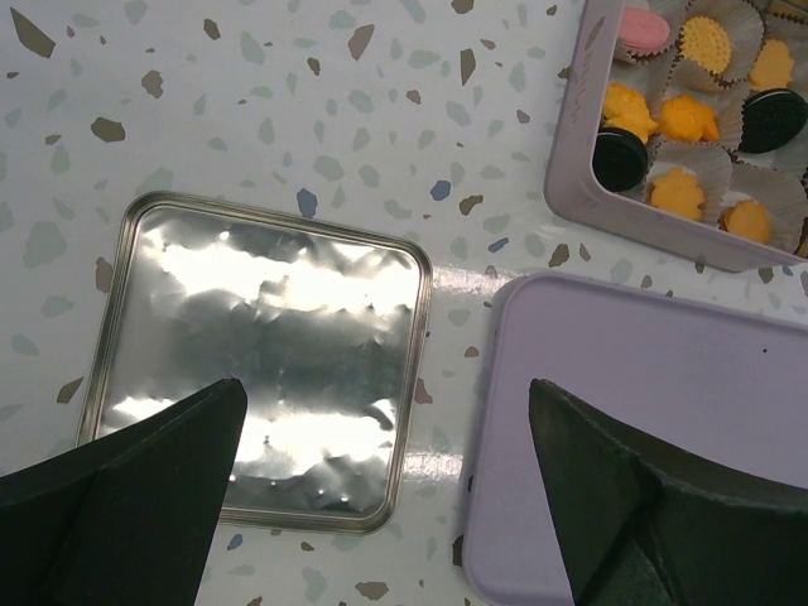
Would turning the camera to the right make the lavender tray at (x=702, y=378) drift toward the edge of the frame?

no

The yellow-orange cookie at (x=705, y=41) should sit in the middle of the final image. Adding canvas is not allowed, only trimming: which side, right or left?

left

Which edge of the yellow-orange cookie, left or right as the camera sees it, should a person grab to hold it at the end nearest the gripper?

left

